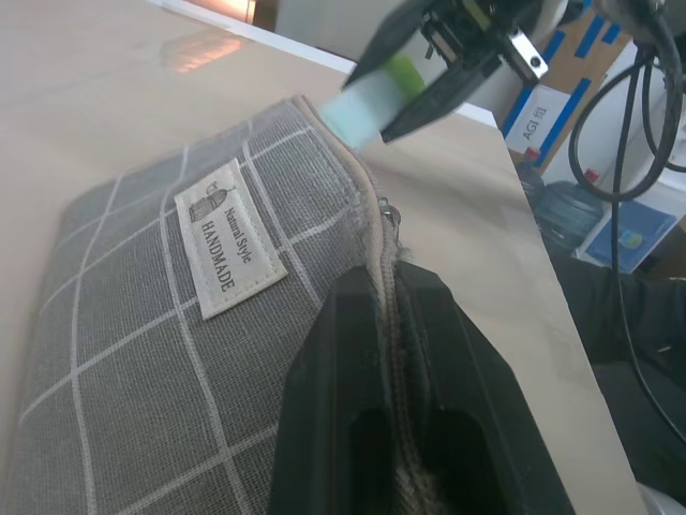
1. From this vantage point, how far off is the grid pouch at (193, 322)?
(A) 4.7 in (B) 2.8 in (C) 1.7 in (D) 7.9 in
A
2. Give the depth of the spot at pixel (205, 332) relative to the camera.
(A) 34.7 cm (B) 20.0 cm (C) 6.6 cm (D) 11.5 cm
D
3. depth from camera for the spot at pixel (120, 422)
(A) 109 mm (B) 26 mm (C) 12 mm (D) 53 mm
A
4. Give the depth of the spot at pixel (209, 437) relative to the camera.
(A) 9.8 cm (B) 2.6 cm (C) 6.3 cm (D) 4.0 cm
A
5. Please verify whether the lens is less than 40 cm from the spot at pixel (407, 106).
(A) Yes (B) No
A
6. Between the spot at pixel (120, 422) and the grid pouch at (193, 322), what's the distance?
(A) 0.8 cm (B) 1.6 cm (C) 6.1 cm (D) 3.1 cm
D
